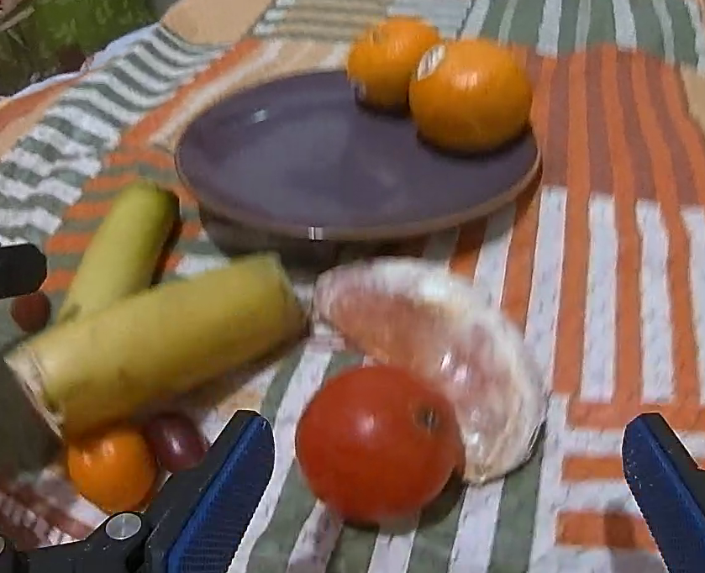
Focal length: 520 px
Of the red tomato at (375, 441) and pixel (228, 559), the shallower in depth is pixel (228, 559).
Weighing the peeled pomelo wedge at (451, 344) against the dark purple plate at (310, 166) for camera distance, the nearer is the peeled pomelo wedge.
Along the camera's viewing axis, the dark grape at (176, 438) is 17.0 cm out.
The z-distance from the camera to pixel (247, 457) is 9.9 cm.
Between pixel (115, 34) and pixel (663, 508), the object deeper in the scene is pixel (115, 34).
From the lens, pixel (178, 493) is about 8.4 cm away.
